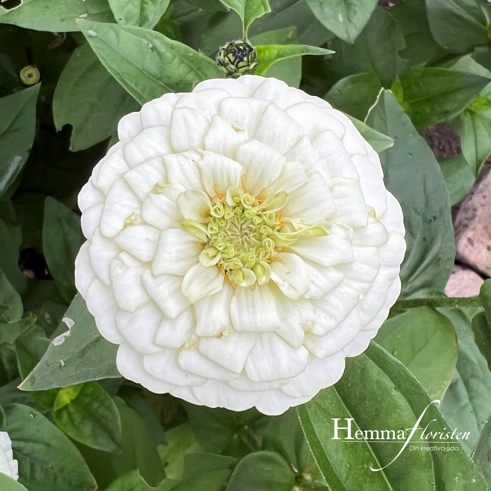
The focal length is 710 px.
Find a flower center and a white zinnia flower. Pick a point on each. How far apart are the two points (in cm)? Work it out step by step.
Flower center: at (241, 237), depth ≈ 19.6 cm
White zinnia flower: at (239, 244), depth ≈ 19.6 cm
Gap in the image plane ≈ 0.2 cm
Depth gap = 19.6 - 19.6 = 0.0 cm
Straight-line distance = sqrt(gap in the image plane^2 + depth gap^2) = sqrt(0.2^2 + 0.0^2) = 0.2 cm
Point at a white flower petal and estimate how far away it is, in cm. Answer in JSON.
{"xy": [274, 359], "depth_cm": 18.5}
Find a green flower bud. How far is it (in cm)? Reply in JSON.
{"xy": [237, 58], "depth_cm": 21.9}
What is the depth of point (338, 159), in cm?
19.2
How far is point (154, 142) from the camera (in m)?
0.190
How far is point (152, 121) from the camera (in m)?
0.195
